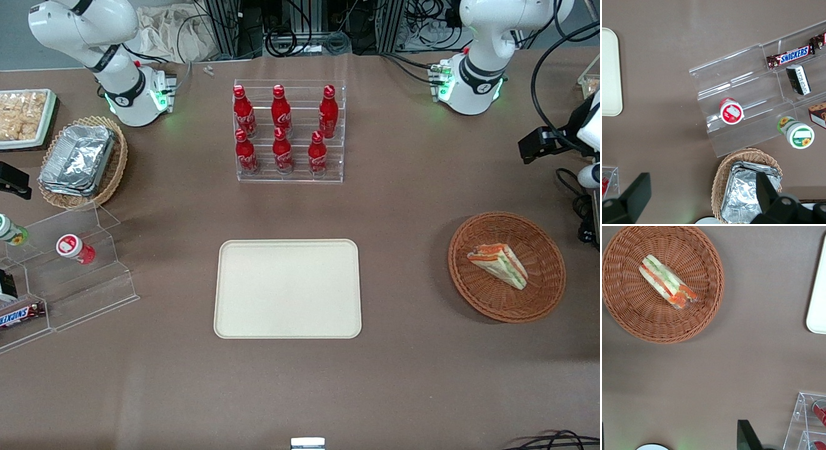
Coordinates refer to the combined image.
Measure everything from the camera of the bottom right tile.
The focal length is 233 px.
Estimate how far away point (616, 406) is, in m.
0.696
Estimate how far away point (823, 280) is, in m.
0.580
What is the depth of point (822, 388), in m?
0.659
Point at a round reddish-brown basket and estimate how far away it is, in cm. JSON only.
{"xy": [629, 310], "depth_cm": 59.8}
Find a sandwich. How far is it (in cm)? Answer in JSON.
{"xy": [667, 283], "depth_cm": 48.6}
